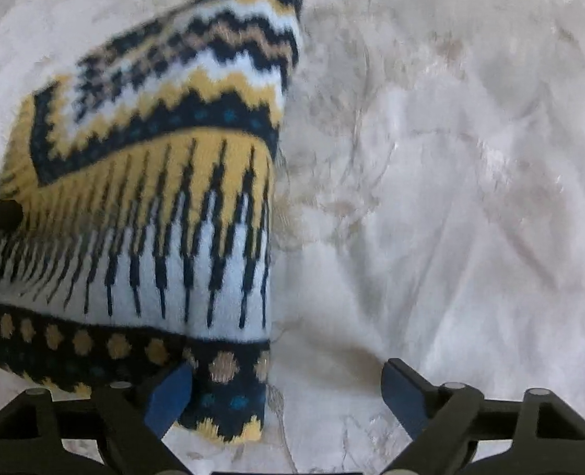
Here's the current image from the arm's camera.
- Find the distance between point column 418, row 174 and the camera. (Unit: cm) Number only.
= 17.0
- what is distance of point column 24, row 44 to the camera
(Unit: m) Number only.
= 0.409
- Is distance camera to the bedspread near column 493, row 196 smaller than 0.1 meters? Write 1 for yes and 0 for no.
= 0
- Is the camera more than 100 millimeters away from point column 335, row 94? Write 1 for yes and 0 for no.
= 1
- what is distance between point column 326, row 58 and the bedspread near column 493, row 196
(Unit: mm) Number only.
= 129
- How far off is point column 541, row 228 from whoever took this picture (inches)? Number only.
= 5.6
